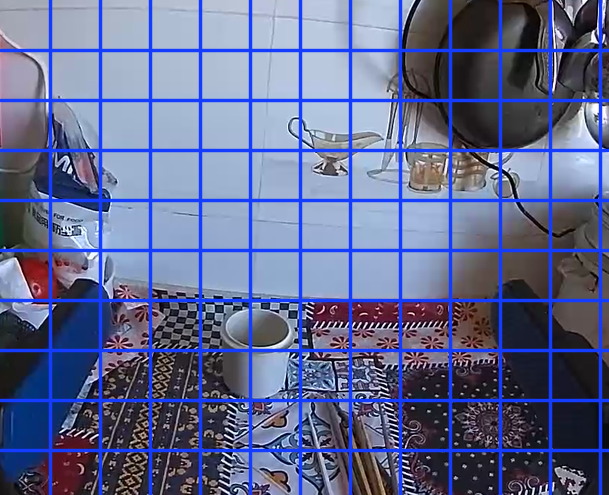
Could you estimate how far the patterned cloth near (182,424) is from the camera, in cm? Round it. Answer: 52 centimetres
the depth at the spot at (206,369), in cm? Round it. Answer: 61 centimetres
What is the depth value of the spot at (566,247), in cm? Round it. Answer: 73 centimetres
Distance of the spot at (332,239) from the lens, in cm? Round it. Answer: 69 centimetres
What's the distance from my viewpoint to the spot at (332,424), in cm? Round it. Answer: 54 centimetres
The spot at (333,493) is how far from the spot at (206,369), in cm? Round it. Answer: 25 centimetres
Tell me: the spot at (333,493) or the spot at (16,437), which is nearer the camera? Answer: the spot at (16,437)
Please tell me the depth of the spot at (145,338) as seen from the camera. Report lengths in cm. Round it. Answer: 62 centimetres
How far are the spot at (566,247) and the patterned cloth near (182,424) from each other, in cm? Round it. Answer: 69 centimetres
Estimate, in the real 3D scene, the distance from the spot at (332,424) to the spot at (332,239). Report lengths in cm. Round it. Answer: 28 centimetres
